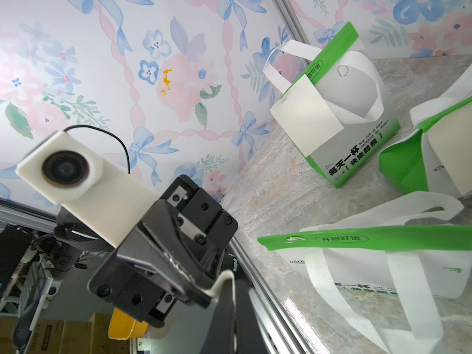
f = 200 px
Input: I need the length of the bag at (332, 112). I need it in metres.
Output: 0.308 metres.
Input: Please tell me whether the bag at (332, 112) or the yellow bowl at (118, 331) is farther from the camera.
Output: The yellow bowl.
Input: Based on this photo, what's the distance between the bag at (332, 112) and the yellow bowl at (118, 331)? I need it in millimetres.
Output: 1067 millimetres.
